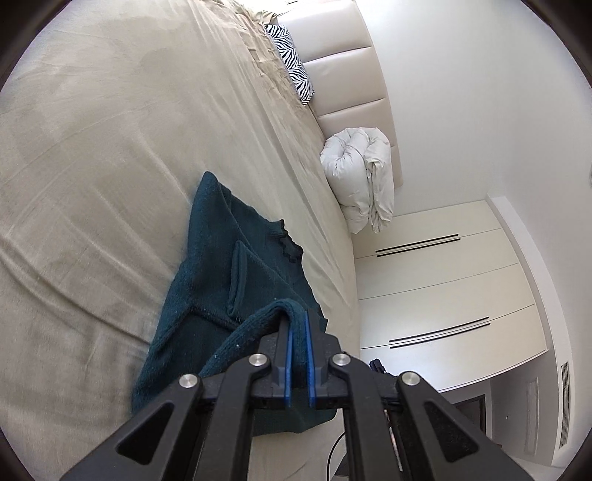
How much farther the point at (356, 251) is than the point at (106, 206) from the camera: 230 cm.
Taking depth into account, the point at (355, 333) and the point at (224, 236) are 102 cm apart.
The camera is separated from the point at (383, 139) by 129 cm.
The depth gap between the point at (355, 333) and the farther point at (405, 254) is 106 cm.
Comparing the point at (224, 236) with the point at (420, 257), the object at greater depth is the point at (420, 257).
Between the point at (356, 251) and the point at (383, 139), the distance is 135 cm.
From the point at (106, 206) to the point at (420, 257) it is 239 cm.
